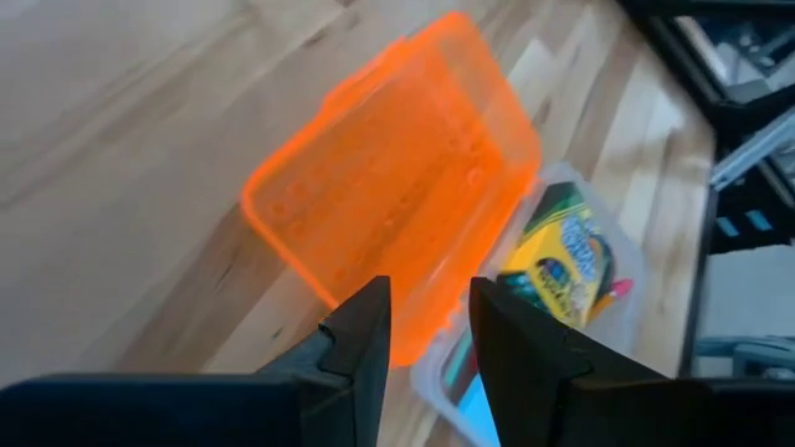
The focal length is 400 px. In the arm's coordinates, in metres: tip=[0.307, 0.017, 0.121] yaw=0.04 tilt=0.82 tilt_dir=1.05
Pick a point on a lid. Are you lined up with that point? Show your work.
Lid: pixel (398, 211)
Spot straight below the gripper: (297, 329)
Gap right in the picture ≈ 0.062 m
Gap up in the picture ≈ 0.080 m
Picture right, in the arm's axes = (cos(yaw), sin(yaw)) = (cos(0.04), sin(0.04)) = (0.999, 0.040)
Picture up, in the arm's axes = (-sin(yaw), cos(yaw)) = (-0.040, 0.999)
Move = gap right × picture right + gap up × picture up = 0.062 × (0.999, 0.040) + 0.080 × (-0.040, 0.999) = (0.059, 0.082) m
Target = tip + move = (0.307, 0.017) + (0.059, 0.082) = (0.366, 0.099) m
Distance to move = √(0.059² + 0.082²) = 0.101 m
Lined up (within 0.02 m)? 0.101 ≥ 0.02, so no
